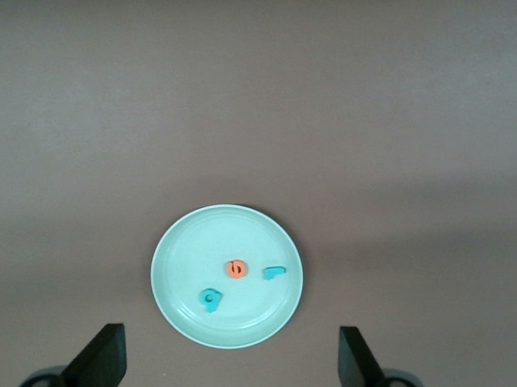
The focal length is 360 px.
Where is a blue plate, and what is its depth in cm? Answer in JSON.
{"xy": [224, 312], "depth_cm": 50.2}
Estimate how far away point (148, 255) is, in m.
0.498
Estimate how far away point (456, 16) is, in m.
0.431
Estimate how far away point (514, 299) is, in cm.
48.9
